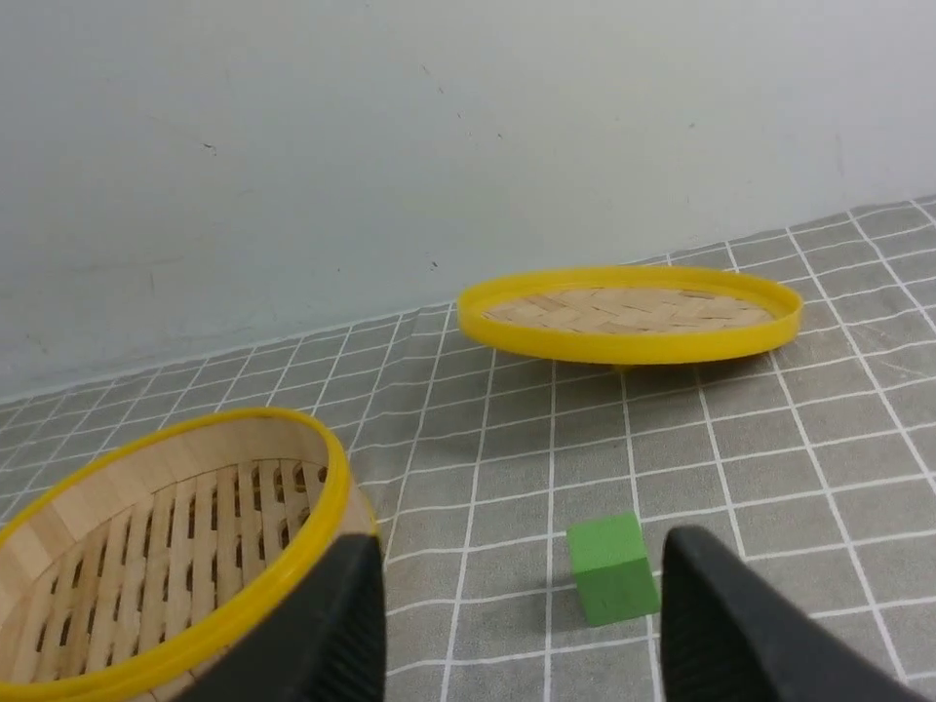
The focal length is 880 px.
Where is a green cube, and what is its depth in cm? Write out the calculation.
Location: (609, 566)
Edges: (598, 519), (624, 619)
Apparent size = √((624 - 598)² + (619 - 519)²) = 103 px
Real size ≈ 4.7 cm
Distance = focal length · real size / apparent size = 880 · 4.7 / 103 = 40.2 cm
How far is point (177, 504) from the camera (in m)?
0.564
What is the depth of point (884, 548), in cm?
40.2
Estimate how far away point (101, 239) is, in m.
0.796
